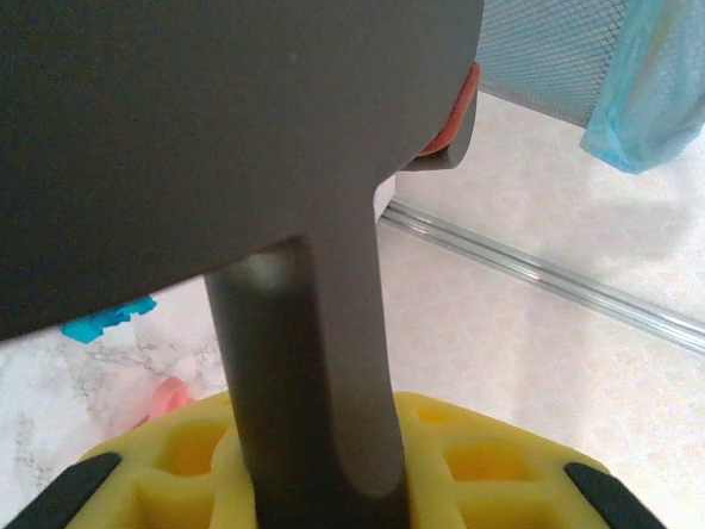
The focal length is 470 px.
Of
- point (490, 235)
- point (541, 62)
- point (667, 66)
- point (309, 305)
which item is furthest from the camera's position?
point (490, 235)

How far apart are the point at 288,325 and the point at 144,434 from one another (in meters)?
0.037

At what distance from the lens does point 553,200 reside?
68.0 centimetres

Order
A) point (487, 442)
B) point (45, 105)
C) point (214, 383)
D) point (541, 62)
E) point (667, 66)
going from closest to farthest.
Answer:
point (45, 105), point (487, 442), point (667, 66), point (541, 62), point (214, 383)

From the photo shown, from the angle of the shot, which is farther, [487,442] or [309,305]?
[487,442]

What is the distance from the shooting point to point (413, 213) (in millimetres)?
871

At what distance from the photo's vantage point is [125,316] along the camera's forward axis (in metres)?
0.293

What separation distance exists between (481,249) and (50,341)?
2.277 ft

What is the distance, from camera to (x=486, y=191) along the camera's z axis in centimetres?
73.5

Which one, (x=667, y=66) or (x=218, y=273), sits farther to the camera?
(x=667, y=66)

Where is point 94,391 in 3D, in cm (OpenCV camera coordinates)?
(-19.1, 9.4, 33.8)

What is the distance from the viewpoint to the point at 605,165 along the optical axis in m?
0.590

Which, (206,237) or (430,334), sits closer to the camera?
(206,237)

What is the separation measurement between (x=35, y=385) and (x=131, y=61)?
0.324m

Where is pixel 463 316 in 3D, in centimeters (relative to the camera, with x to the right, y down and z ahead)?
(18.6, 8.7, 78.6)

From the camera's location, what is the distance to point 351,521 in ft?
0.194

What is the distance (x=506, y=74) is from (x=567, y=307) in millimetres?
603

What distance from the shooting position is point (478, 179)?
2.376ft

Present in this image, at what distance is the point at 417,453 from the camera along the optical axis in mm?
70

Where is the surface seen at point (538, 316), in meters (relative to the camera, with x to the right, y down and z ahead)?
(0.309, 0.086, 0.778)

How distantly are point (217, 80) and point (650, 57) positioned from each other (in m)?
0.236

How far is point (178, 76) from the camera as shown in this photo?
3.7 centimetres

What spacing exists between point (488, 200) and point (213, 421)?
0.728m
